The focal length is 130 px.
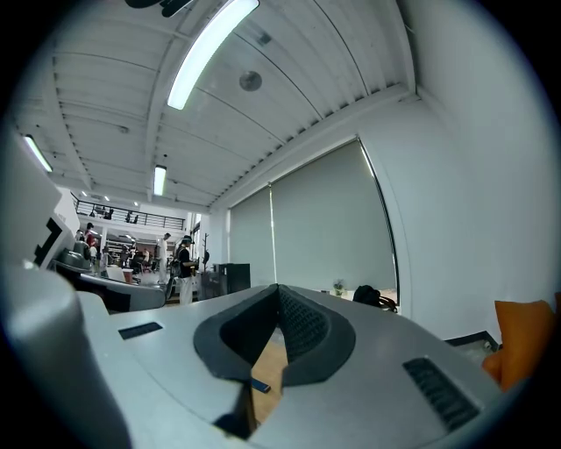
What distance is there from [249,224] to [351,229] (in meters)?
2.086

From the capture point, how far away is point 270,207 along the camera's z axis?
2.459 m

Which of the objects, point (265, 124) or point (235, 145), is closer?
point (265, 124)

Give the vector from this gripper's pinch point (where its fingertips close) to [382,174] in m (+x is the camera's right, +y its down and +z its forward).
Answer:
(1.052, -0.541, 1.022)

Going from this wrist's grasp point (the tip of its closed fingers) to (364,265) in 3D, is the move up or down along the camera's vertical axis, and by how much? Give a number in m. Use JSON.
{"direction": "down", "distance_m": 0.426}

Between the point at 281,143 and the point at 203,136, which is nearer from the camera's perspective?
the point at 203,136

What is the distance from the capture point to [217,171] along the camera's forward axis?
2475 millimetres

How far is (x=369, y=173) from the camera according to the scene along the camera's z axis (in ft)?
4.488

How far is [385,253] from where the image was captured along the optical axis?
3.828 feet

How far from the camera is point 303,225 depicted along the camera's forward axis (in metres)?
1.909

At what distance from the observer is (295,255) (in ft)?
6.328

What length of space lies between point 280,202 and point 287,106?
1456 millimetres

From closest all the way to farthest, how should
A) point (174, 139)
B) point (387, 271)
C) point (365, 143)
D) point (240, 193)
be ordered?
point (387, 271), point (365, 143), point (174, 139), point (240, 193)

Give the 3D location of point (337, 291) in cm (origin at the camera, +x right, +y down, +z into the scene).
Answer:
(62.6, 77.0, 130.3)

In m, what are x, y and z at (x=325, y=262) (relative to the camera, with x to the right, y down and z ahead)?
(0.566, 0.519, 1.608)

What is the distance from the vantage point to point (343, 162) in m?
1.606

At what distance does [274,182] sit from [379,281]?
2.254 meters

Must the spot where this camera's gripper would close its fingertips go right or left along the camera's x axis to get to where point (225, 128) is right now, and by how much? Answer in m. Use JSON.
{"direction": "left", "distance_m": 0.778}

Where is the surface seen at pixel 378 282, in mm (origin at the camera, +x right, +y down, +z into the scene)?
(1037, 651, 1159)

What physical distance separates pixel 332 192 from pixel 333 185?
3.88 inches

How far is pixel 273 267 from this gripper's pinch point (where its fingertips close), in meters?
2.229

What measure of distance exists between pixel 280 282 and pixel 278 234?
2.630ft

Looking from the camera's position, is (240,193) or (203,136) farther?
(240,193)

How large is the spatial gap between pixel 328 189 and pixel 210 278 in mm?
3008

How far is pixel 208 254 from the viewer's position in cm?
264.1

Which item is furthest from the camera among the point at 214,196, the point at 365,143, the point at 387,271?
the point at 214,196

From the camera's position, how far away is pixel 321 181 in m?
1.804
